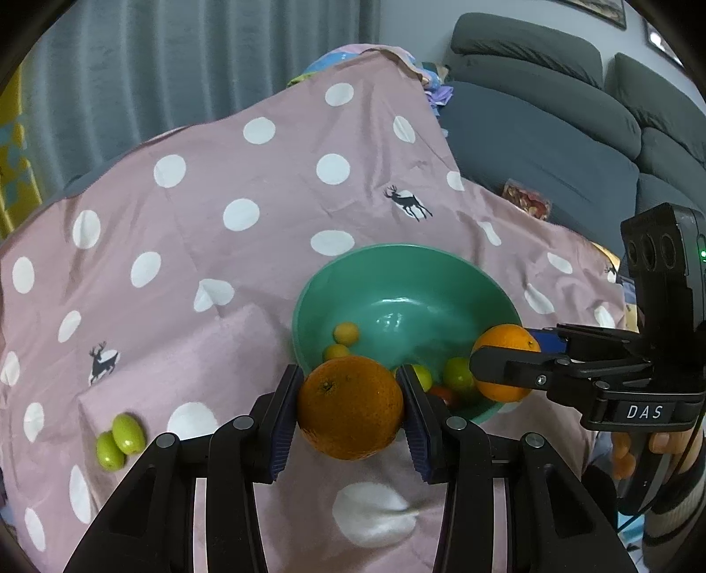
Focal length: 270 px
Prompt: Range to point (545, 384)?
Response: About 9.8 centimeters

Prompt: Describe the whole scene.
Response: A table draped in a pinkish cloth holds a green bowl with several round fruits in it and two green fruits lying nearby. Black gripper jaws in the foreground hold an orange fruit, while a hand-held gripper on the right holds another one over the bowl. A dark cushioned sofa and a grey curtain are in the background.

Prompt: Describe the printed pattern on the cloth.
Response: White dots, with some dark deer

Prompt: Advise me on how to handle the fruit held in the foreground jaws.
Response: Grip it gently but firmly around its sides so it doesn't get bruised or slip out.

Prompt: In three-dimensional space, how far apart are point (352, 371) and point (193, 320)?
Response: About 27.4 centimeters

Prompt: Distance of the green bowl located at (406, 309) from the lens?
Response: About 31.7 centimeters

Prompt: Point (163, 134) is how far from the camera?
Response: About 37.0 centimeters

